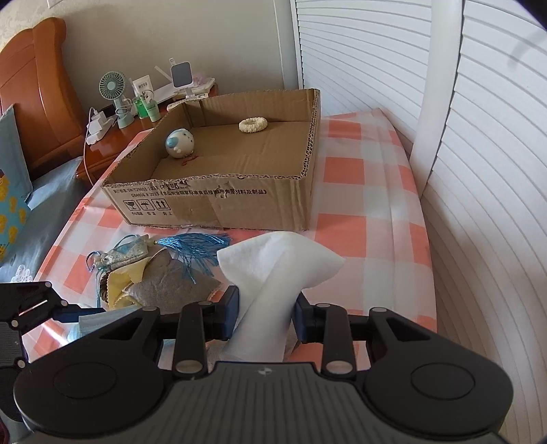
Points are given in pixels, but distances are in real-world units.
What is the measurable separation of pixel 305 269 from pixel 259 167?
0.237 meters

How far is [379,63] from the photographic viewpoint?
37.7 centimetres

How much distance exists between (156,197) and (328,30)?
64.2cm

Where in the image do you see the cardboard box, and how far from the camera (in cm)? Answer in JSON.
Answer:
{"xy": [219, 202], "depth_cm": 25.8}

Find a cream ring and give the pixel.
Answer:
(253, 125)

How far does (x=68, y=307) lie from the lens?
0.188 meters

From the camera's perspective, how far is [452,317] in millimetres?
307

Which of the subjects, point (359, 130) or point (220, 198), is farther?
point (359, 130)

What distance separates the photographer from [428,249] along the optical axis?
0.796 feet

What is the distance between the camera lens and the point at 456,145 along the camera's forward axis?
0.775 feet

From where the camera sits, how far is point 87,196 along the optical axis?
1.331 ft

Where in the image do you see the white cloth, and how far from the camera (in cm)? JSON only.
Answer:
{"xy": [274, 273], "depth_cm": 13.2}

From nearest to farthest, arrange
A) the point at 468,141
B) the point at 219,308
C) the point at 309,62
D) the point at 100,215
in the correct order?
the point at 219,308
the point at 468,141
the point at 100,215
the point at 309,62

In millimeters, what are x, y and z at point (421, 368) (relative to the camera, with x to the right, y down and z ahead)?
(40, 34, 50)

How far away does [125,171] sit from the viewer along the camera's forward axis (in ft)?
1.026

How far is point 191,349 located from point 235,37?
3.451 feet

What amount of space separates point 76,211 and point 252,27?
0.876m

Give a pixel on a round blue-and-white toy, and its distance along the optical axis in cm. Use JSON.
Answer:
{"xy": [179, 143], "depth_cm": 35.3}

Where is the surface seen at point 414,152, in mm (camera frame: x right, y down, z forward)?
(230, -126, 326)

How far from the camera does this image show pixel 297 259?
13.4cm

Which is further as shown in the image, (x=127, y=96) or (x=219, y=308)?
(x=127, y=96)
